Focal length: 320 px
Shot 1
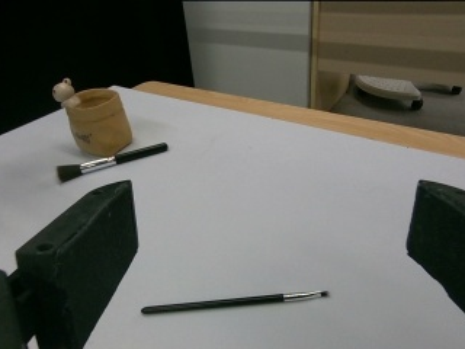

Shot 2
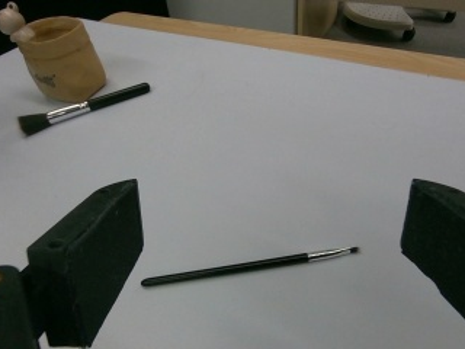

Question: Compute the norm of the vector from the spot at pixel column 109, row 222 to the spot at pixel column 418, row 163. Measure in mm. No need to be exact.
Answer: 262 mm

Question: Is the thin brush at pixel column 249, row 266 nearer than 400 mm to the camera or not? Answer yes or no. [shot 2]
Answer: yes

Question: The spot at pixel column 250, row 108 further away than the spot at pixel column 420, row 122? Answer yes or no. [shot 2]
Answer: yes

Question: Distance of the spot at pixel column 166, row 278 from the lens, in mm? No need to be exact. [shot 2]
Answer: 214 mm

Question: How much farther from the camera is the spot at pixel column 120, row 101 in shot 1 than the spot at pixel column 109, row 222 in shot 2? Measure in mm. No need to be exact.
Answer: 365 mm

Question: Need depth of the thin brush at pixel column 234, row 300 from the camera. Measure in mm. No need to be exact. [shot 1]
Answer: 250 mm

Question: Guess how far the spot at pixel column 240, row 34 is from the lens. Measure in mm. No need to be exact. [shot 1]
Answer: 1597 mm

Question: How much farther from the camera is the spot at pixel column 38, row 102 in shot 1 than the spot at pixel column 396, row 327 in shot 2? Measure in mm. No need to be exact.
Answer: 939 mm

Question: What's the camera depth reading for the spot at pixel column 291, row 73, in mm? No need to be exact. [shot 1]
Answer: 1564 mm

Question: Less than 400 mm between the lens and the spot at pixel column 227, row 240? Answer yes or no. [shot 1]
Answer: yes

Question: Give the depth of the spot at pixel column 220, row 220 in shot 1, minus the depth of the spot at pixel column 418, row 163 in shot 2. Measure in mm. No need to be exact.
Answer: 69 mm

